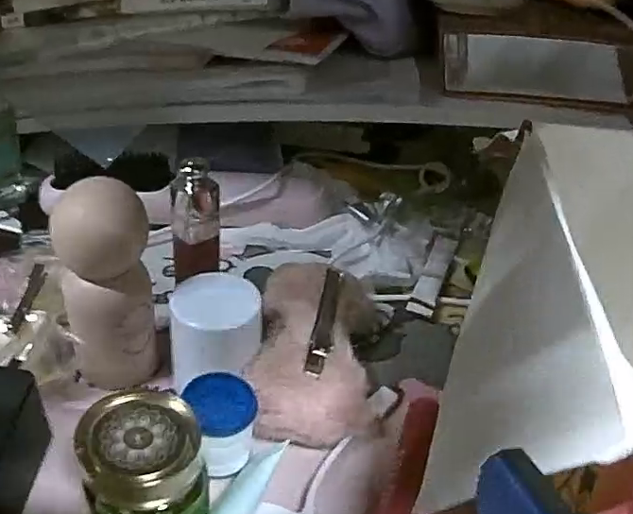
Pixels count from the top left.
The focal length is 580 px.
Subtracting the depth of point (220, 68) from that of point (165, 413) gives -194 millimeters.
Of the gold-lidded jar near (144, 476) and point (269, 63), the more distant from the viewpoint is point (269, 63).
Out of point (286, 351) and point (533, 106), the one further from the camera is point (533, 106).
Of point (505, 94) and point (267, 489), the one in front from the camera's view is point (267, 489).
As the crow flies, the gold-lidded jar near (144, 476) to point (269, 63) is 299 millimeters.
